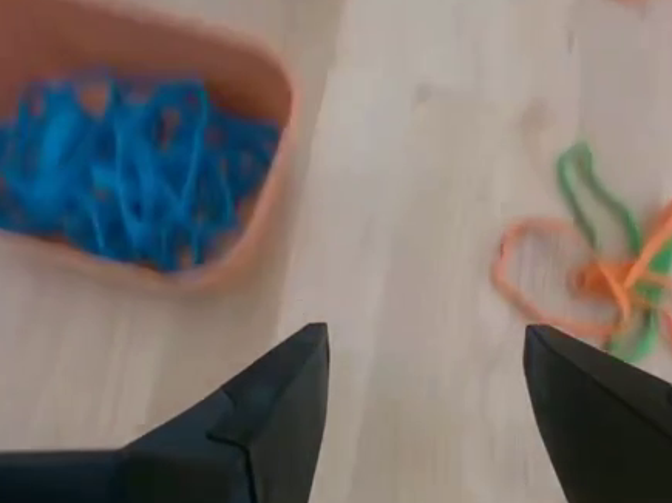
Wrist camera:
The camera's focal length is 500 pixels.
Question: Can you measure the surface at (11,175) to the surface at (122,6)?
1) 3.3 inches
2) 2.0 inches
3) 5.4 inches
Answer: 1

Question: Can you measure the surface at (570,428) to the surface at (149,466)?
1) 2.8 inches
2) 3.9 inches
Answer: 1

Question: Can you measure the surface at (458,113) to the surface at (115,491)?
1) 14.4 inches
2) 10.2 inches
Answer: 2

Question: I need to know which of the surface at (122,6) and the surface at (115,491) is farther from the camera.
1) the surface at (122,6)
2) the surface at (115,491)
Answer: 1

Question: Does the surface at (149,466) sit beyond the 3 inches mark from the camera?
1) Yes
2) No
Answer: 2

Question: Depth estimate for the surface at (11,175), please.
1) 8.7 inches
2) 14.3 inches
3) 23.5 inches
Answer: 1

Question: Is the camera more than 4.2 inches away from the surface at (626,227)?
1) Yes
2) No
Answer: 1

